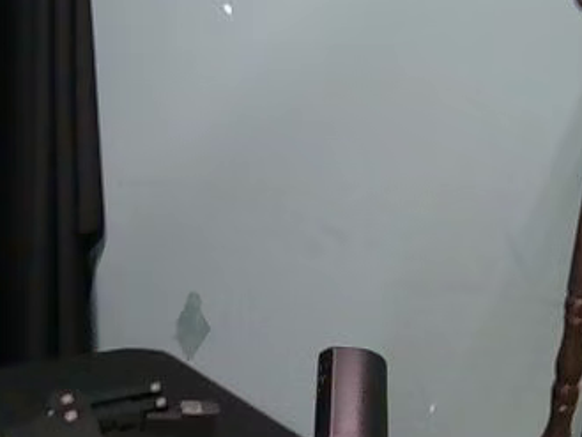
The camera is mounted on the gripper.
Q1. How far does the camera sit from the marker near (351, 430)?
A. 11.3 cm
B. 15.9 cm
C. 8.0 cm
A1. B. 15.9 cm

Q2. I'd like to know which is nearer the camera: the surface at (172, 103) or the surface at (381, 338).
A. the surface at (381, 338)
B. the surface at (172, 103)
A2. A. the surface at (381, 338)

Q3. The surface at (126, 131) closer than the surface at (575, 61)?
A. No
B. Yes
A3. A. No

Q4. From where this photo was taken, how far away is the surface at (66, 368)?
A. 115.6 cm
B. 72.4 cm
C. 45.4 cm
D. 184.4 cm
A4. B. 72.4 cm

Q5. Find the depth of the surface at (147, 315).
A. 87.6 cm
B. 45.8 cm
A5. A. 87.6 cm

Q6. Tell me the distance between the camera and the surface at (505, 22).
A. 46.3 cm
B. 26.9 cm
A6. A. 46.3 cm

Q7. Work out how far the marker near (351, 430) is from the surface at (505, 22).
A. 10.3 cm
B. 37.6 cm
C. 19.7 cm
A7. B. 37.6 cm

